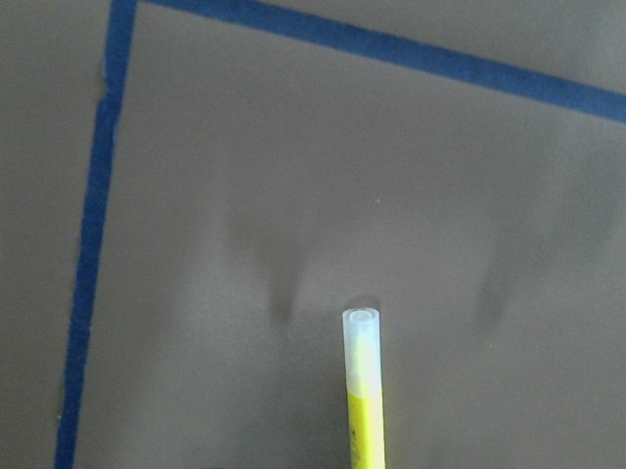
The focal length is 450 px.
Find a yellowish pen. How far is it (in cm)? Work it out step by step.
Location: (362, 321)
Opposite edges: (347, 389), (381, 388)
Apparent size = √((381 − 347)² + (389 − 388)²) = 34 px
Real size ≈ 1.5 cm
Depth = focal length × real size / apparent size = 450 × 1.5 / 34 = 19.9 cm
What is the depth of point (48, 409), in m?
0.221
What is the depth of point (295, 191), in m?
0.190
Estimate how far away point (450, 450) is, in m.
0.218
